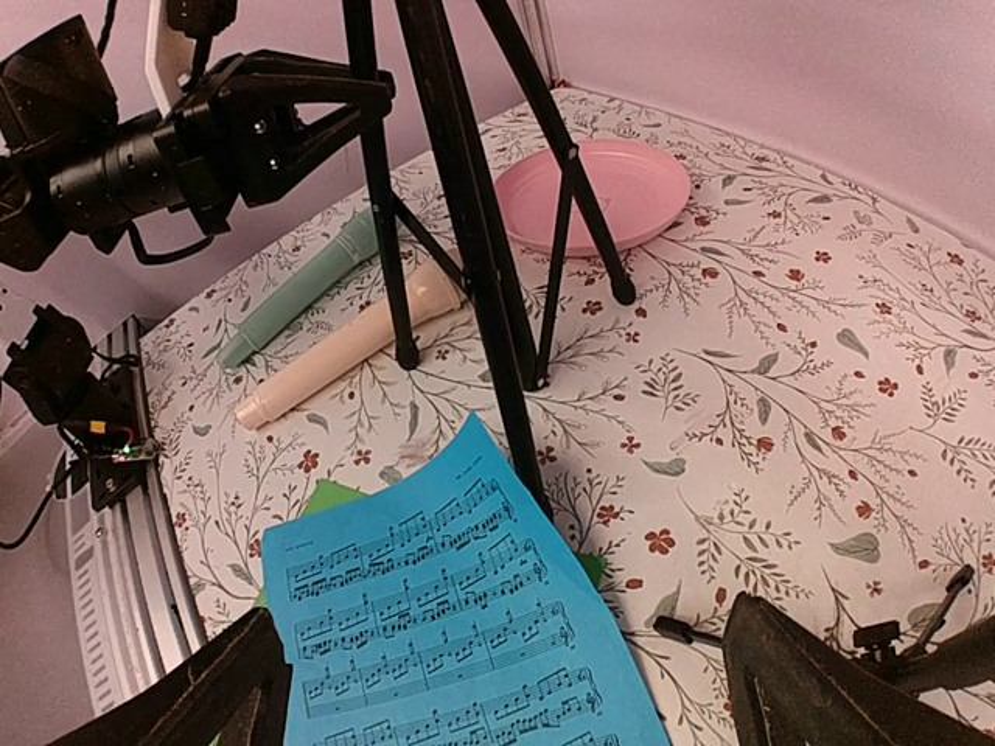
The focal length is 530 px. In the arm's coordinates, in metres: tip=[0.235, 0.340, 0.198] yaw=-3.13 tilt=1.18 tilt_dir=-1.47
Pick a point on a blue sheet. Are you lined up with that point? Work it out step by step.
Blue sheet: pixel (443, 622)
Where the gripper would land if it went straight down: (587, 709)
Error right in the image ~ -0.078 m
Error up in the image ~ 0.056 m
Image right, in the arm's axes = (cos(yaw), sin(yaw)) = (cos(-3.13), sin(-3.13)) = (-1.000, -0.012)
Image up, in the arm's axes = (-sin(yaw), cos(yaw)) = (0.012, -1.000)
Move = error right * image right + error up * image up = -0.078 * (-1.000, -0.012) + 0.056 * (0.012, -1.000) = (0.079, -0.055) m
Target = tip + move = (0.235, 0.340) + (0.079, -0.055) = (0.314, 0.285) m
Length of the move = sqrt(0.079**2 + (-0.055)**2) = 0.096 m
Lined up (within 0.02 m)? 0.096 >= 0.02, so no
